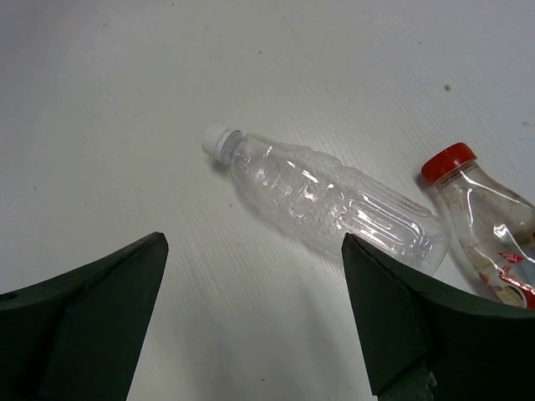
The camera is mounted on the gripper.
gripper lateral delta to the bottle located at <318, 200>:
5 cm to the right
